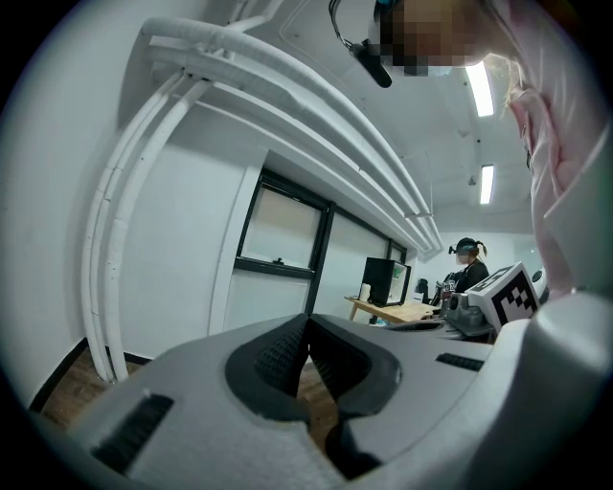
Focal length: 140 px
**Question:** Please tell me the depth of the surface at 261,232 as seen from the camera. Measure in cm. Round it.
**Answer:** approximately 130 cm

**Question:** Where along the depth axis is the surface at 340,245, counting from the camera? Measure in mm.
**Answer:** approximately 1852 mm

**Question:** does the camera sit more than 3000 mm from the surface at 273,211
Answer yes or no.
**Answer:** no

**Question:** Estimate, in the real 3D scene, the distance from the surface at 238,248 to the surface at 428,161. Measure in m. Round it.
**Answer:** approximately 3.35 m

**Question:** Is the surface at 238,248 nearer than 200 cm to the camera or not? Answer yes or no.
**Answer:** yes

